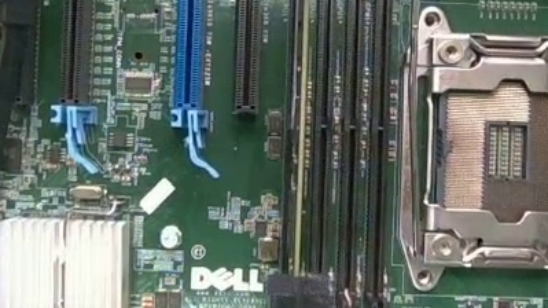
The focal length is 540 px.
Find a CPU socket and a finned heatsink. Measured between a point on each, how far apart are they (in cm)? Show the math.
CPU socket: at (504, 112), depth ≈ 19.5 cm
Finned heatsink: at (62, 268), depth ≈ 18.9 cm
Gap across the image ≈ 16.7 cm
Depth gap = 19.5 - 18.9 = 0.6 cm
Straight-line distance = √(gap across the image² + depth gap²) = √(16.7² + 0.6²) = 16.7 cm
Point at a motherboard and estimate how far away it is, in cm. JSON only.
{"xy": [330, 43], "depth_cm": 19.6}
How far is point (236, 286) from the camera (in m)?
0.197
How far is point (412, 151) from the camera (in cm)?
19.3
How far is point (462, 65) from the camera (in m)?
0.196
